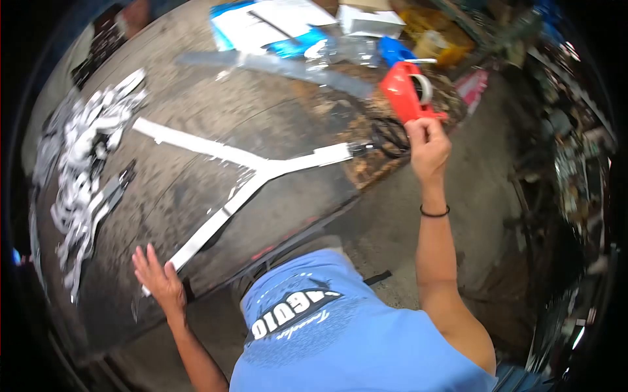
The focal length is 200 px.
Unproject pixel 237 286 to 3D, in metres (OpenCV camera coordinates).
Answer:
(-0.214, 0.235, 0.480)

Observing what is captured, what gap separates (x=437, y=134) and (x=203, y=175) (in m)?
0.462

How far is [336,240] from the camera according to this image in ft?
1.734

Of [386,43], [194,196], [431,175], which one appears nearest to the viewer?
[431,175]

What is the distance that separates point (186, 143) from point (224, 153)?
11.3cm

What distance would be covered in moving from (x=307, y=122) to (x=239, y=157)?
0.575 ft

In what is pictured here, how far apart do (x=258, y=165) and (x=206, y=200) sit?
0.448 ft

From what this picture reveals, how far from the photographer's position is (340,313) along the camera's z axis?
243mm

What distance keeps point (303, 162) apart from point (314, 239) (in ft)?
0.652

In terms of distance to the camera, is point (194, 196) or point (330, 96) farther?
point (330, 96)

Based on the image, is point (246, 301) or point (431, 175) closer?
point (431, 175)

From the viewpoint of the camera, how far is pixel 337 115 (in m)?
0.458

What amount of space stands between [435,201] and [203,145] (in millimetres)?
494

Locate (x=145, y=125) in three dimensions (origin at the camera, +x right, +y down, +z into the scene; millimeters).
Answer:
(-480, -210, 382)

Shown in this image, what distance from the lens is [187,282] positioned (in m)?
0.347

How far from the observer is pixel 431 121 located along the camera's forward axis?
26.5 cm

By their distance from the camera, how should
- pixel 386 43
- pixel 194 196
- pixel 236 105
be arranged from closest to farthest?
pixel 194 196, pixel 236 105, pixel 386 43

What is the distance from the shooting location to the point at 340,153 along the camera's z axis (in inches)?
16.83

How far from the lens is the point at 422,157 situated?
28.7cm

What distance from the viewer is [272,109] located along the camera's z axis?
0.435 m

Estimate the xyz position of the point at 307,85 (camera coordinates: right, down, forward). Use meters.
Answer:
(-0.023, -0.290, 0.454)

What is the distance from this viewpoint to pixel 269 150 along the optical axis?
424 millimetres
